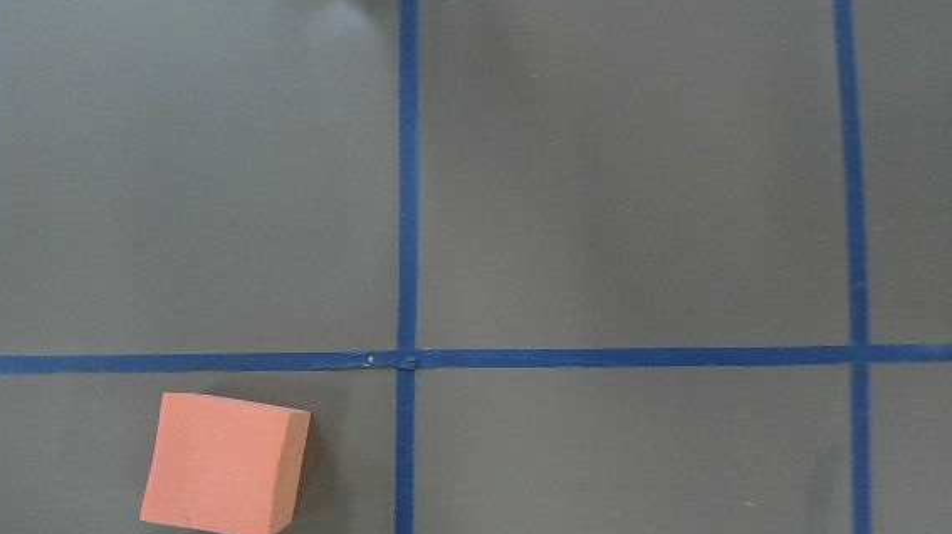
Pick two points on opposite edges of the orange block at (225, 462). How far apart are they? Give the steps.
Real size ≈ 6.0 cm
Endpoints: (214, 531), (236, 400)
Size in the image = √((236 - 214)² + (531 - 400)²) = 133 px
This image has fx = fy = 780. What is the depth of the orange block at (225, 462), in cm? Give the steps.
Distance = focal length · real size / size in the image = 780 · 6.0 / 133 = 35.2 cm
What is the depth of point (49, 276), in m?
0.423
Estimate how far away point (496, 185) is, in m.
0.421
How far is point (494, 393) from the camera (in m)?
0.416
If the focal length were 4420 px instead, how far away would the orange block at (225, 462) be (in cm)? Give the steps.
Distance = focal length · real size / size in the image = 4420 · 6.0 / 133 = 199.4 cm
